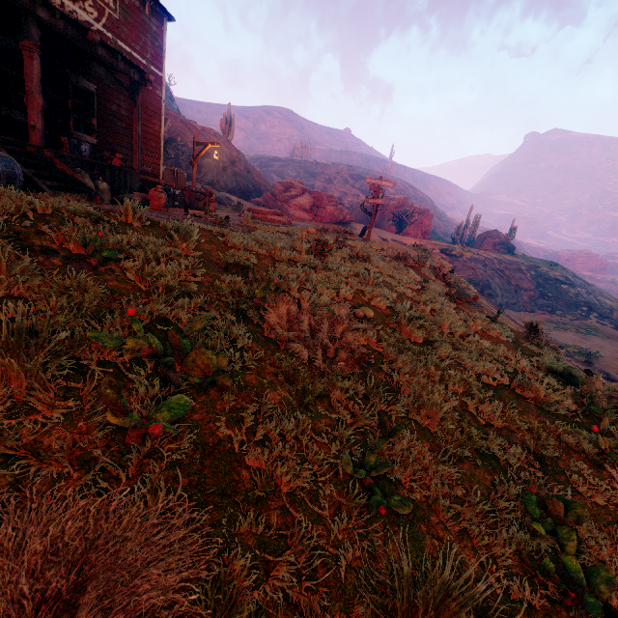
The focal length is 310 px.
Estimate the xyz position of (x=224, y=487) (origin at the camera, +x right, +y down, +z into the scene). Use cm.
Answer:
(-49, 104, 181)

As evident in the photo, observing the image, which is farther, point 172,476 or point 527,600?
point 527,600

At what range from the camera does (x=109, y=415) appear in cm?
158

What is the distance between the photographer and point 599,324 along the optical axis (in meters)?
30.9

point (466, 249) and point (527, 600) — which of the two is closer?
point (527, 600)

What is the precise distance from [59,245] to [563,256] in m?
94.9

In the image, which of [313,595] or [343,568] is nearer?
[313,595]

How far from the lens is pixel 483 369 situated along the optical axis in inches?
179

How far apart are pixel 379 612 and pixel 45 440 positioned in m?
1.91

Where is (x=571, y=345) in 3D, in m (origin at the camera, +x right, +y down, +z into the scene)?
(18.98, 2.62, 22.38)

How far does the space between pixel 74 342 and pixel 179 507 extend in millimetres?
1294

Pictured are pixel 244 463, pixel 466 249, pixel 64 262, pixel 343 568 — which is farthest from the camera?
pixel 466 249

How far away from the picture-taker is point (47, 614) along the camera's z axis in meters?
0.96

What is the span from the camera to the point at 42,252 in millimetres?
2926

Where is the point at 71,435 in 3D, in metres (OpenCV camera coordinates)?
(-1.31, 0.69, 1.70)

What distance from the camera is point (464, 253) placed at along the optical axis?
3447 centimetres

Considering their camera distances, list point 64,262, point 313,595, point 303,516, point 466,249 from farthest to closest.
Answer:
point 466,249 > point 64,262 > point 303,516 > point 313,595

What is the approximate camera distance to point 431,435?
9.77 feet

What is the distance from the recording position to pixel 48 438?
1.66m

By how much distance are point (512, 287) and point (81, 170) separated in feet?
127

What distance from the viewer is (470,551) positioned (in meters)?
2.05

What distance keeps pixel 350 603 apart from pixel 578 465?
3128mm

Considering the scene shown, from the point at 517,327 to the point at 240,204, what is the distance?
20.8 m
